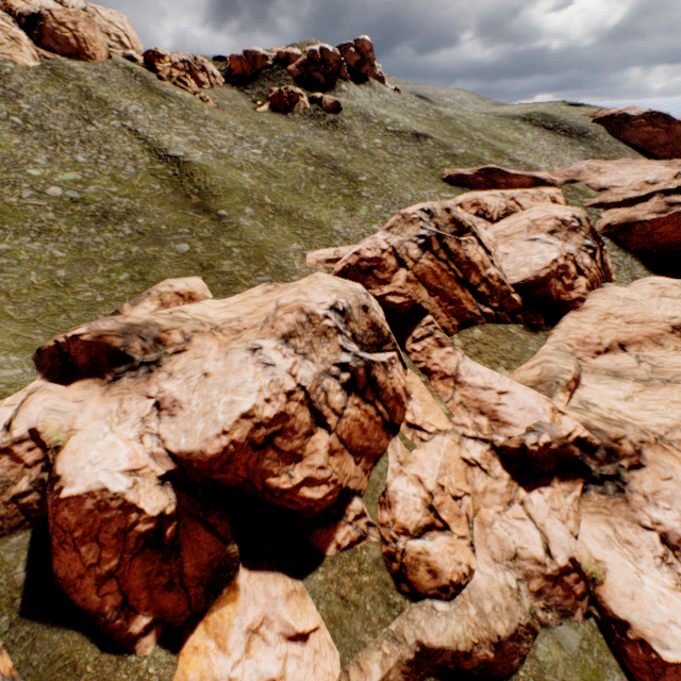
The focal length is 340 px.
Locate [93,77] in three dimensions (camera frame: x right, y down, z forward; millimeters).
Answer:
(-33036, -35167, 45469)

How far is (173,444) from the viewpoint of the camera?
1592cm

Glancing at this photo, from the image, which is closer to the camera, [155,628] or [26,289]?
[155,628]

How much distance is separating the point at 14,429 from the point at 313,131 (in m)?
55.7

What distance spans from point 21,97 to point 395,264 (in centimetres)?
4654

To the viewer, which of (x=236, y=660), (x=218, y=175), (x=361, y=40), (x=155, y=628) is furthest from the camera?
(x=361, y=40)

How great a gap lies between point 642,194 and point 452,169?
84.8ft

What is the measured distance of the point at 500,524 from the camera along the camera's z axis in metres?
18.2

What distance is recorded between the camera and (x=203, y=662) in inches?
517

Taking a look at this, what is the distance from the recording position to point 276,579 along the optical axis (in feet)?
50.4

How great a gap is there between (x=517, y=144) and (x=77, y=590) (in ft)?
269

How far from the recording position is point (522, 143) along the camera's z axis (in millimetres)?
64812

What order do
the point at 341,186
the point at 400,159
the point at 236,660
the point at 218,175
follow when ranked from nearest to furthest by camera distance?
the point at 236,660
the point at 218,175
the point at 341,186
the point at 400,159

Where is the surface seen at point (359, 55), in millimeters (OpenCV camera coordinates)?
(3729, -57000, 68188)

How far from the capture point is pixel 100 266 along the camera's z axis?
2753 centimetres

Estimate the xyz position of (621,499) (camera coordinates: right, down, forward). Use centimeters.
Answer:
(1559, 881, 1886)

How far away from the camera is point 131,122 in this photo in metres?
41.0

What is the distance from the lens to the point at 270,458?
15.8 m

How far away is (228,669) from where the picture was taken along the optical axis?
12.7m

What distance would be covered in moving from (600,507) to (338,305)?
18.6m

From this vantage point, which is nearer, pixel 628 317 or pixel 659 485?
pixel 659 485

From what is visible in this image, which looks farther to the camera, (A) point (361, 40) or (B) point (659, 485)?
(A) point (361, 40)

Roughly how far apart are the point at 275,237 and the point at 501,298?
2228cm
